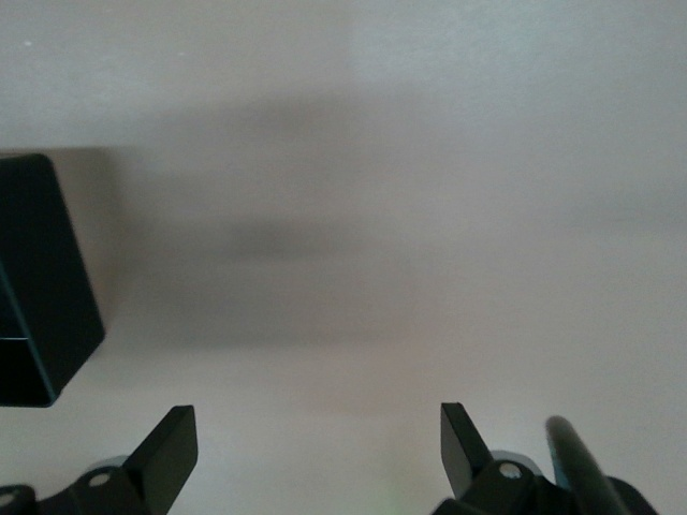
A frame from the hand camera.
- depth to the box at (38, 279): 38.3 centimeters.
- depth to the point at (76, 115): 39.0 centimeters.
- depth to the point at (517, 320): 43.6 centimeters.
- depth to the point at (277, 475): 56.5 centimeters.
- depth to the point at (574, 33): 32.8 centimeters.
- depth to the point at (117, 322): 48.6 centimeters.
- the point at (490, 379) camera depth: 47.0 centimeters.
